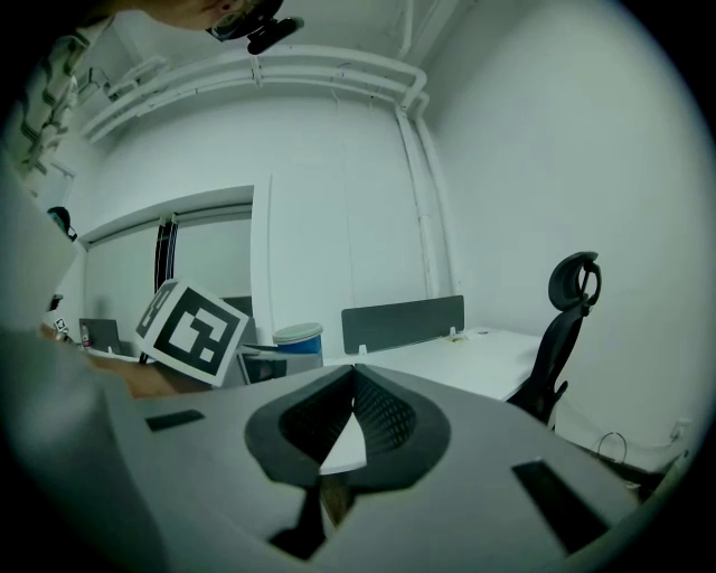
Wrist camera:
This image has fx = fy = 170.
**Is it the case that the point at (446, 255) lies farther from the camera than the point at (278, 293)?**
Yes.

**Next: the point at (324, 133) or the point at (474, 387), which is closer to the camera?**
point at (474, 387)

**In this picture, how far from the camera is the point at (332, 357) in inches?**
36.6

**quick q: the point at (355, 332) under 14 inches from the cam?**
No.

